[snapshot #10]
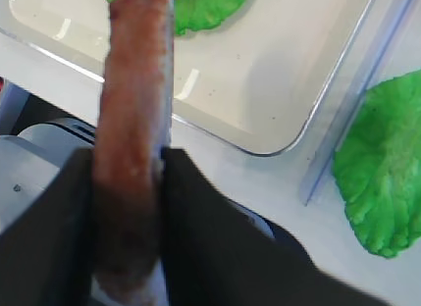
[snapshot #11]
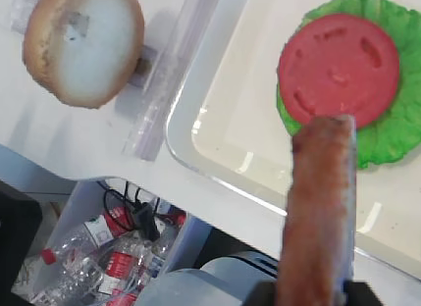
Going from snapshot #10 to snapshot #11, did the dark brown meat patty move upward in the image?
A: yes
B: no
B
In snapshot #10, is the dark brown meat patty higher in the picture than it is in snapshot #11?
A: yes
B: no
A
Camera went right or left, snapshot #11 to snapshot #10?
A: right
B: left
A
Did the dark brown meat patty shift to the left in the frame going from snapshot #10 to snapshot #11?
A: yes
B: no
B
